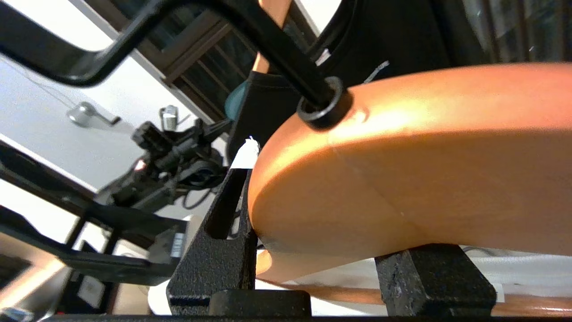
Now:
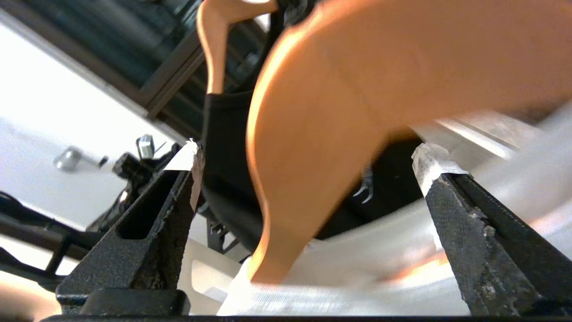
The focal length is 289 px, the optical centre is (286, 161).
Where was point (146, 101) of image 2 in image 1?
[165, 65]
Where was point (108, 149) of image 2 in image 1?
[123, 108]
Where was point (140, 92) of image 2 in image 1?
[160, 54]
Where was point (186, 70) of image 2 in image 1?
[211, 38]
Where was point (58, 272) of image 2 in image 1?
[75, 247]
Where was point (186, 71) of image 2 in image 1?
[210, 39]
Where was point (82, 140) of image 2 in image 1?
[97, 96]
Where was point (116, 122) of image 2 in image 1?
[133, 82]
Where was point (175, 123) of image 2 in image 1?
[192, 91]
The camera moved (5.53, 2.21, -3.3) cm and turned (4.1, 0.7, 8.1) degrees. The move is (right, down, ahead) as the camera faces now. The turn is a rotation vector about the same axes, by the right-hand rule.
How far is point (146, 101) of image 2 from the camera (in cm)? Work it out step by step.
Match in image 1: (165, 65)
Lens distortion: small
Corrected for the turn = (165, 65) rotated by (-4.1, -0.7, -8.1) degrees = (152, 105)
Disparity in x = 152 - 146 = 6 px, too small to triangulate
Depth ≈ 162.7 cm
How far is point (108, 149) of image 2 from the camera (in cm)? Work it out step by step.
Match in image 1: (123, 108)
Lens distortion: small
Corrected for the turn = (123, 108) rotated by (-4.1, -0.7, -8.1) degrees = (115, 152)
Disparity in x = 115 - 108 = 7 px, too small to triangulate
Depth ≈ 155.5 cm
